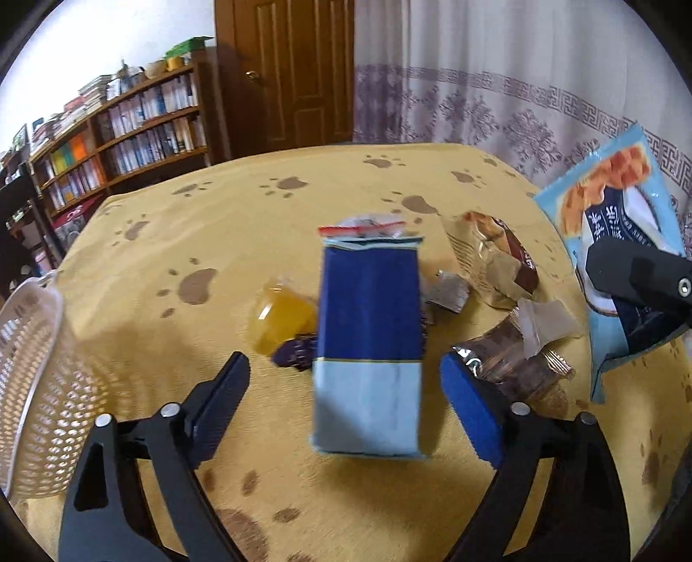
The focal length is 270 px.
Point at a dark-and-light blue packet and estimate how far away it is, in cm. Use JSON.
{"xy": [366, 367], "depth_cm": 12.2}
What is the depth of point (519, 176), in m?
0.393
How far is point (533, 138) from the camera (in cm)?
47.0
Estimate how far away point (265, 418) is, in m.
0.133
